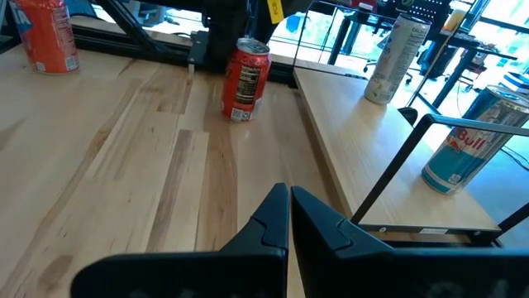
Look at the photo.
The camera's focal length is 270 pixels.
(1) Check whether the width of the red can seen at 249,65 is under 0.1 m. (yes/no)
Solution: yes
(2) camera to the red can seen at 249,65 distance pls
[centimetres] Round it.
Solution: approx. 39 cm
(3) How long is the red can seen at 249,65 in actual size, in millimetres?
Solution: approx. 131 mm
